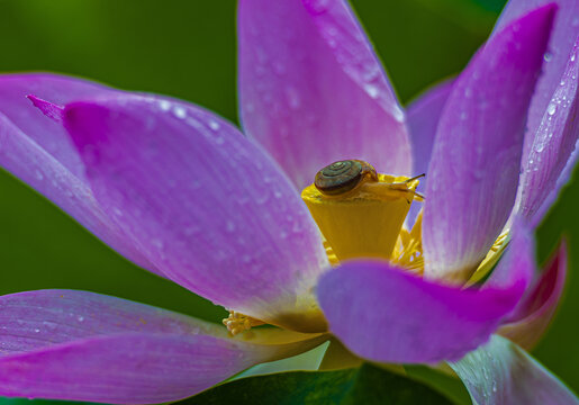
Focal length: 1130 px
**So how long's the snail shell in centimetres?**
1.5

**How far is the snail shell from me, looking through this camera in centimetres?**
27.2

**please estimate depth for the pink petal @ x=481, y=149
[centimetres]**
24.0

